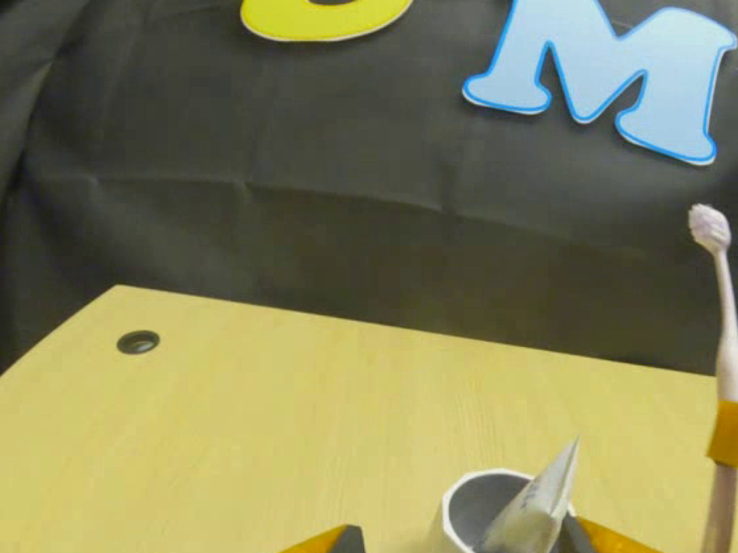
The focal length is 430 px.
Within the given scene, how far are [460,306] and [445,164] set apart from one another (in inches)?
10.62

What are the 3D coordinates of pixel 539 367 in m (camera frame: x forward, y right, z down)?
(0.575, 0.252, 0.151)

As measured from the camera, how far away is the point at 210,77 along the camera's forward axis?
0.601 metres

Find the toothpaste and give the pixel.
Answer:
(536,507)

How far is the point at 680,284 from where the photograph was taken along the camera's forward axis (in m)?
0.625

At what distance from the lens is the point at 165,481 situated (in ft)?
0.976

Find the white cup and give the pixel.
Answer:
(483, 551)

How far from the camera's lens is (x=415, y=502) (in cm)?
30.9

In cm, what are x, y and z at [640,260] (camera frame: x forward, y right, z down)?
(63.1, 46.8, -5.0)

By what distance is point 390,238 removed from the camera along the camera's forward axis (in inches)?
26.53

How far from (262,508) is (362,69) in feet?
2.123

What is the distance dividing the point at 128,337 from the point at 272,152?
37.5 cm

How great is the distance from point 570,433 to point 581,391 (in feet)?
0.389

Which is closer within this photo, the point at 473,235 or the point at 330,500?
the point at 330,500

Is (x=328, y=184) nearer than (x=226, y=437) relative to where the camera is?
No

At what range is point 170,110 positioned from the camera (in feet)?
2.044

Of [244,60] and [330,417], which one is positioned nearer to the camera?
[330,417]

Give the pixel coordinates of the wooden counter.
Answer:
(214, 448)

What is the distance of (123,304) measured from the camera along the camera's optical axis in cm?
60.9

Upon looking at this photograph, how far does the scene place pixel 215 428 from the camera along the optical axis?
37.4 cm
